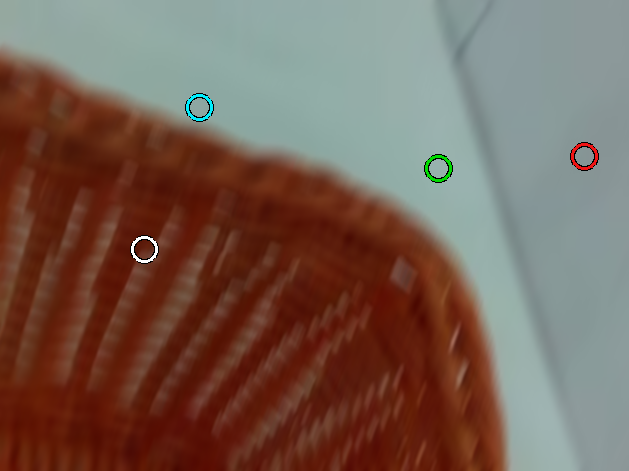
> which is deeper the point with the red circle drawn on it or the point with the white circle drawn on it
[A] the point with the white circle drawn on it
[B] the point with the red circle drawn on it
[B]
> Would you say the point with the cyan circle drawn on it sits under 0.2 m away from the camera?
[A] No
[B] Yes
[A]
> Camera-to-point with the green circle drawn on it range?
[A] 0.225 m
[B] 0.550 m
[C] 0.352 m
[B]
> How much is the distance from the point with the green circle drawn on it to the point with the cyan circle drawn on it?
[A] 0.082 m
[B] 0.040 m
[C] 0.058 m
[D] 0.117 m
[D]
